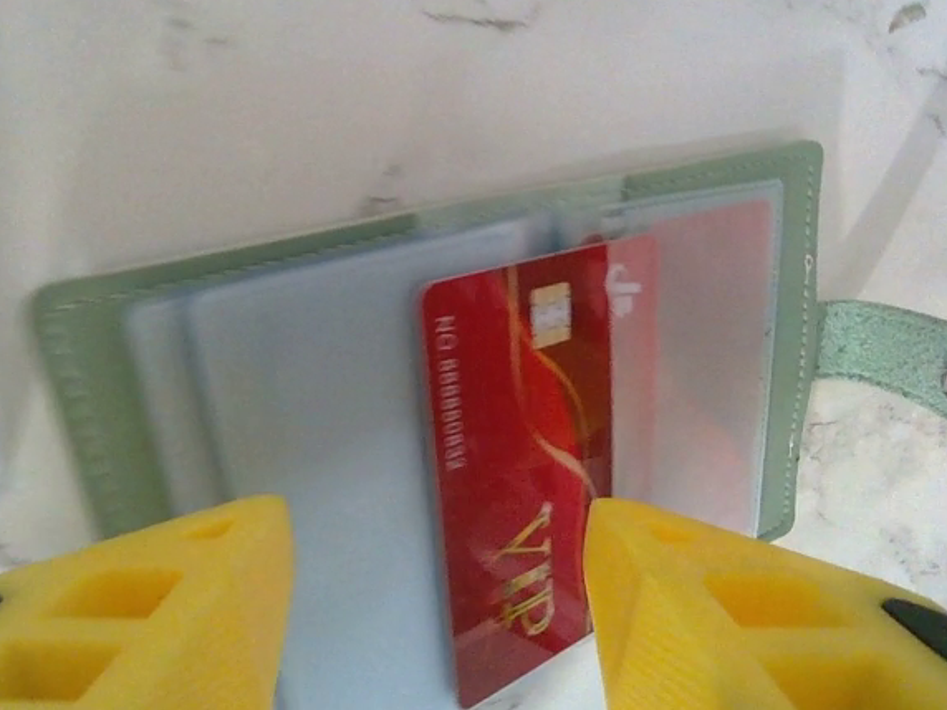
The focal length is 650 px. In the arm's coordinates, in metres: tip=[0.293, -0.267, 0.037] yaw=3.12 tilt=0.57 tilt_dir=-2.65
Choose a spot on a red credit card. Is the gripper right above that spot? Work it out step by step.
Red credit card: at (519, 336)
Going straight down, the gripper lands at: (371, 463)
Error right in the picture ~ 0.023 m
Error up in the picture ~ 0.024 m
Picture right, in the arm's axes = (cos(yaw), sin(yaw)) = (cos(3.12), sin(3.12)) = (-1.000, 0.022)
Picture up, in the arm's axes = (-sin(yaw), cos(yaw)) = (-0.022, -1.000)
Move = error right * picture right + error up * picture up = 0.023 * (-1.000, 0.022) + 0.024 * (-0.022, -1.000) = (-0.024, -0.023) m
New position = tip + move = (0.293, -0.267) + (-0.024, -0.023) = (0.269, -0.290) m
Length of the move = sqrt((-0.024)**2 + (-0.023)**2) = 0.033 m
Lined up (within 0.02 m)? 0.033 >= 0.02, so no
